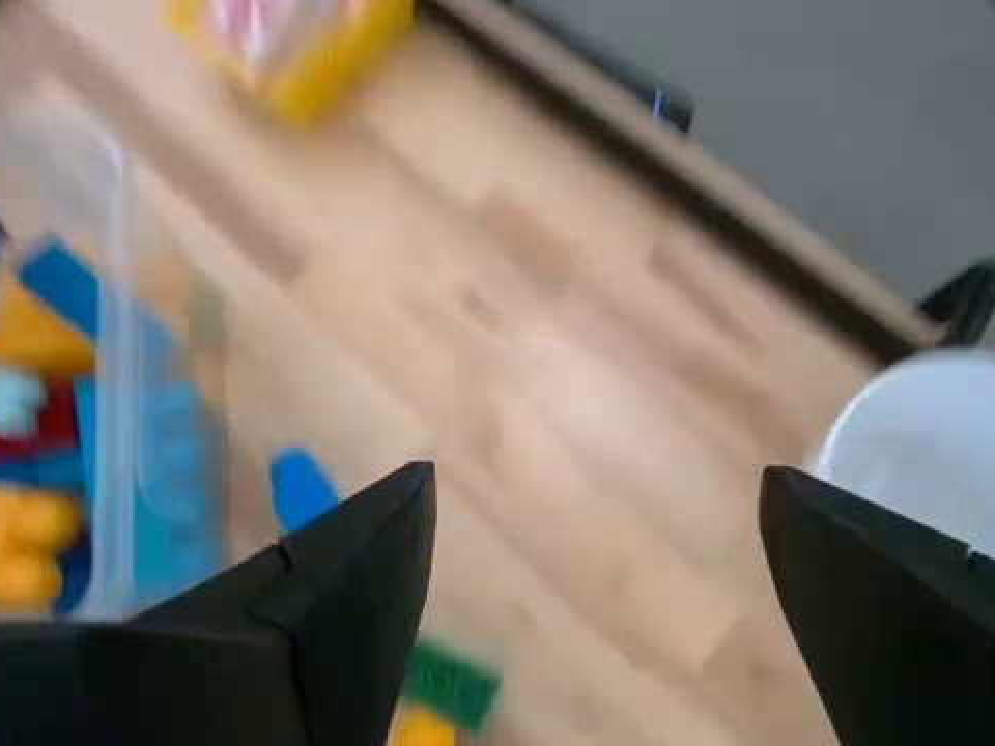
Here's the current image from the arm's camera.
Prompt: What distance along the pointing axis separates the jaws from the white cup at pixel (993, 488)? (Unit: cm)
Response: Approx. 20.3 centimeters

Prompt: Should the hand be moved left or right to match up with the white cup at pixel (993, 488)?
Response: Right

